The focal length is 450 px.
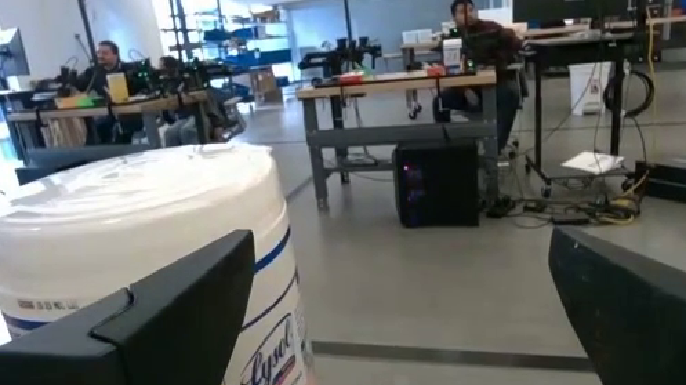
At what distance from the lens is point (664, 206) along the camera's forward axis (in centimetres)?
213.6

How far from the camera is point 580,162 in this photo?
2.775m

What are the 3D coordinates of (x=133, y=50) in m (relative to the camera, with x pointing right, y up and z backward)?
(-2.009, 1.370, -4.394)

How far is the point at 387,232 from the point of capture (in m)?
2.285

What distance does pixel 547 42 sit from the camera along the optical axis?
96.42 inches

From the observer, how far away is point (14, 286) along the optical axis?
150mm

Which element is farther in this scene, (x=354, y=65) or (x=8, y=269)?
(x=354, y=65)

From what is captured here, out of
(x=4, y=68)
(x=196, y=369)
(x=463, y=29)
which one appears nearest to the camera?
(x=196, y=369)

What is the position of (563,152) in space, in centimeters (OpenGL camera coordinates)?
(157.6, 28.6, -310.5)

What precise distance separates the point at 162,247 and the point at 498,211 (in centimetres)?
236.0

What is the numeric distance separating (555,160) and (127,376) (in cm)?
325.8

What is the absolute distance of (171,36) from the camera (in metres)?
4.683

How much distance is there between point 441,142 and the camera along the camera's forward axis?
2.290 meters

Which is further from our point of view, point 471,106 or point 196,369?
point 471,106

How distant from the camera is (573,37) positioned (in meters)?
2.410

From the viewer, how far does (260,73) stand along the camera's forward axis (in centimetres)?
449.0

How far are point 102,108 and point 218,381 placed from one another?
3339 mm

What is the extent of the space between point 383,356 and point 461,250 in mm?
769

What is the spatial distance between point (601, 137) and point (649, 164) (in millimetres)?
1101

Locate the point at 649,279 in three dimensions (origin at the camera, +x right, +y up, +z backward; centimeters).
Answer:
(5.6, -1.6, -7.9)

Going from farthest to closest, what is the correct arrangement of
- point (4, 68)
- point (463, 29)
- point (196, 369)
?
point (4, 68) → point (463, 29) → point (196, 369)

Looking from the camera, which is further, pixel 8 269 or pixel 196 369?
pixel 8 269

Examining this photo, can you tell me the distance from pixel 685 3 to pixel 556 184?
3.416 metres
